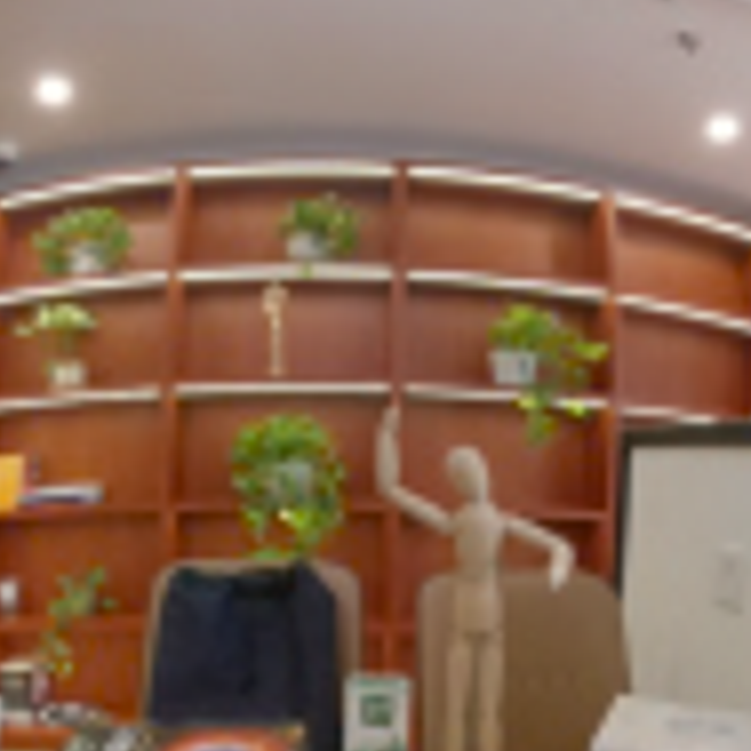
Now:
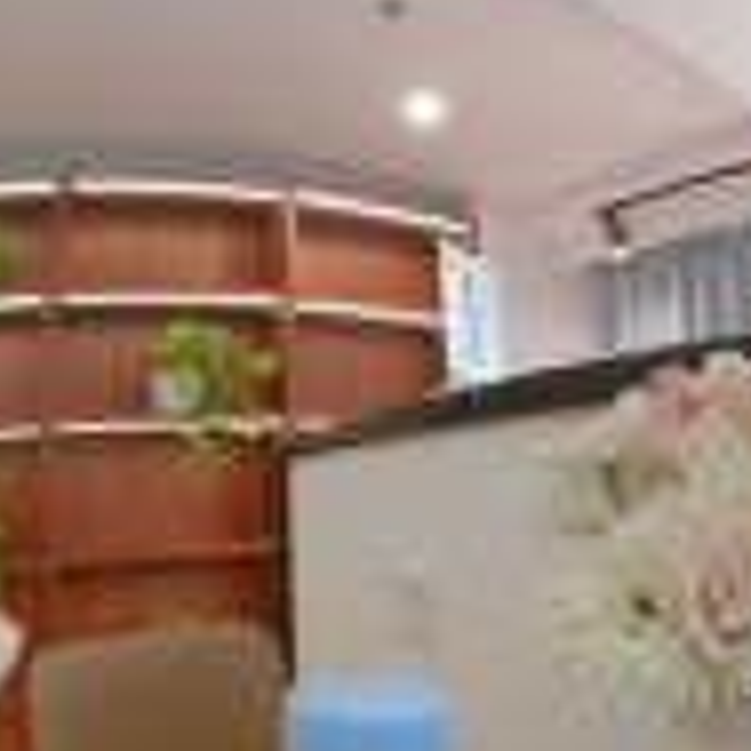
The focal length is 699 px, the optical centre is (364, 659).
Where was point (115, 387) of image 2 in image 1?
[458, 357]
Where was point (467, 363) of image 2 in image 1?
out of view
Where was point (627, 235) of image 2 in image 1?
out of view
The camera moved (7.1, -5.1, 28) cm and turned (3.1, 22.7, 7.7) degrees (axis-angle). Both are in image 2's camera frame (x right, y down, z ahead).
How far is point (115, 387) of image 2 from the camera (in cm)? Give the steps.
In image 1: (458, 357)
Lens distortion: too large to triangulate
Estimated depth ≈ 210.4 cm
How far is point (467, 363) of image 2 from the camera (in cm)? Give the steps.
In image 1: out of view, so can't triangulate
Estimated depth ≈ 81.5 cm
